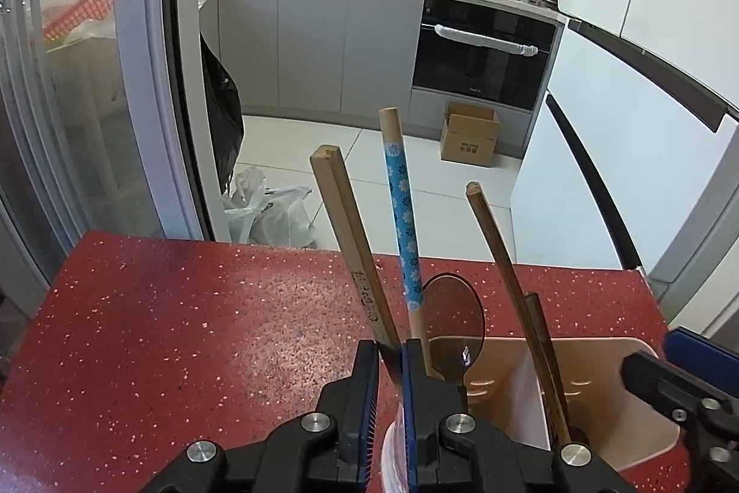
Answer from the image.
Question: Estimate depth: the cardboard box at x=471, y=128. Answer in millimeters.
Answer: 1546

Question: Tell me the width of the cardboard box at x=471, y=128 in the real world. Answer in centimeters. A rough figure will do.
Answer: 25

